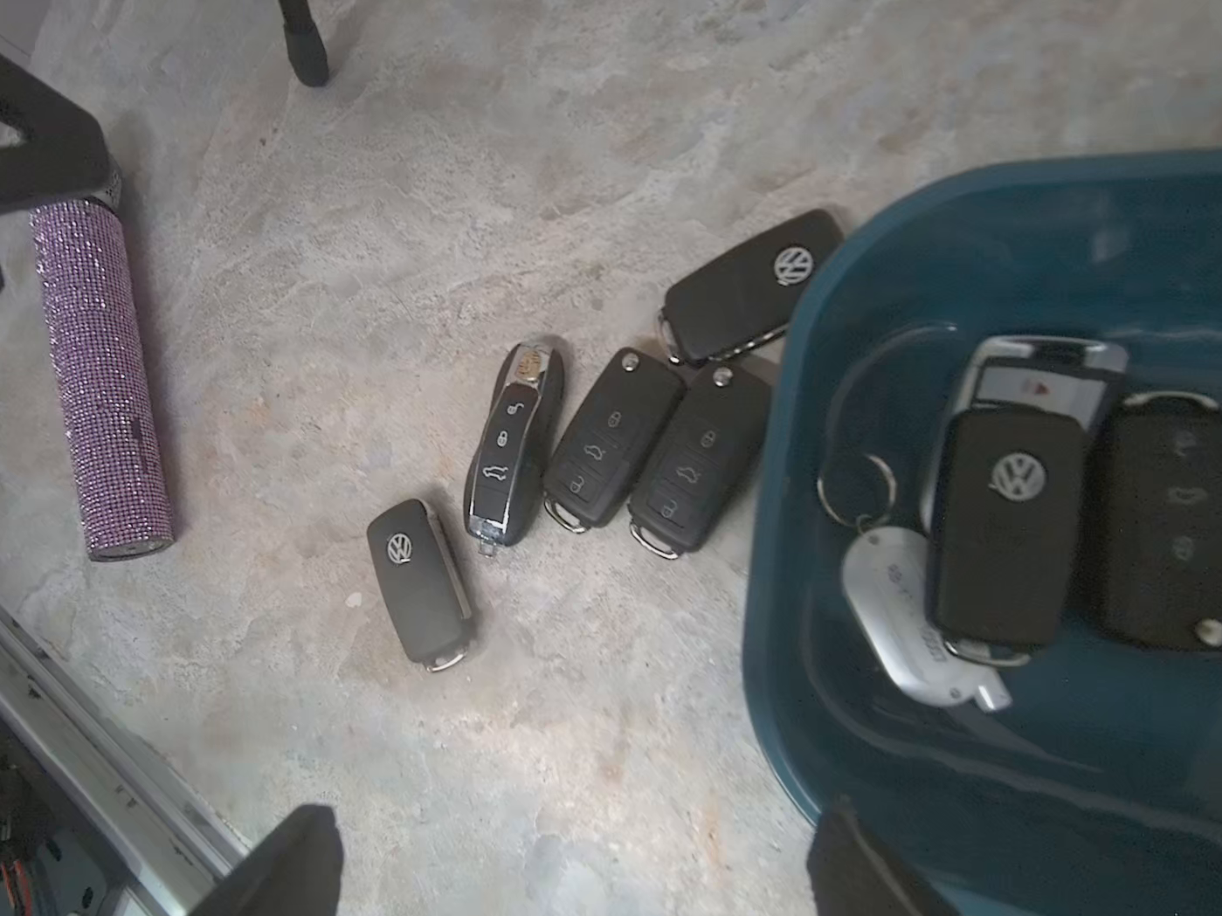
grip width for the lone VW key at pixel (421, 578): 1.4 inches
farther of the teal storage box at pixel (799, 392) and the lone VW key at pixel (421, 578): The lone VW key
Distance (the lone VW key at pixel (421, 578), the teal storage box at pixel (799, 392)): 6.7 inches
